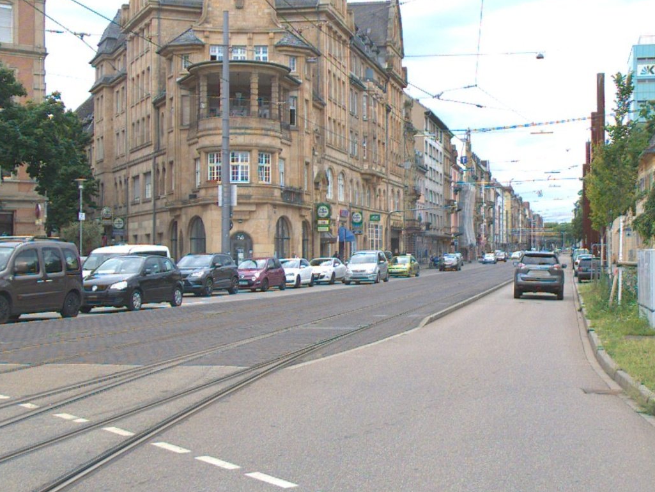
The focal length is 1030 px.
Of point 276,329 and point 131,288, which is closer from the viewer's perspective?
point 276,329

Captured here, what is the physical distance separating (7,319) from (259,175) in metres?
41.0

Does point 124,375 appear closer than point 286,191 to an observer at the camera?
Yes

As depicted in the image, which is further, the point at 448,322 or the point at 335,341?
the point at 448,322

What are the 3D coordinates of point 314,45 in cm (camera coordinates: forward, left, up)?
(7780, 97, 1437)

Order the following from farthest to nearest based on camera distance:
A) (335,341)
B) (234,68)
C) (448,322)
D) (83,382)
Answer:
(234,68), (448,322), (335,341), (83,382)

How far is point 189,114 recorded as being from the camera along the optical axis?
68.0 meters

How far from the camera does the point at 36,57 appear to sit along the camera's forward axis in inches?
2249

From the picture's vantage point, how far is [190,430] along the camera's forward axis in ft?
28.9

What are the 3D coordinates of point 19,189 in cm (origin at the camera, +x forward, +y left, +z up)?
(5661, 1664, 290)

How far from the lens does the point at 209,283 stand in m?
39.3

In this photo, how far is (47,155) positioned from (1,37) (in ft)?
36.3

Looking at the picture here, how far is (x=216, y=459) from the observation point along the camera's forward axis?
24.9 feet

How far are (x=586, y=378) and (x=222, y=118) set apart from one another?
1993 inches

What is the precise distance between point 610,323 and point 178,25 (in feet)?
202

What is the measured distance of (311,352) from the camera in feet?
51.4

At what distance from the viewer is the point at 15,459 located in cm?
772

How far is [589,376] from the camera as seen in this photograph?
1306 centimetres

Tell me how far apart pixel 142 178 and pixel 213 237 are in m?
20.1

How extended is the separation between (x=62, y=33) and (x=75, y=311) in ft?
21.2

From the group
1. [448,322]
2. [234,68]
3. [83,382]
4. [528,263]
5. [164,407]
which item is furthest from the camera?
[234,68]

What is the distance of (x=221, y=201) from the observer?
5234 cm

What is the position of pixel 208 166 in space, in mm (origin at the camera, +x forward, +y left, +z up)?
(62677, 7186, 4600)
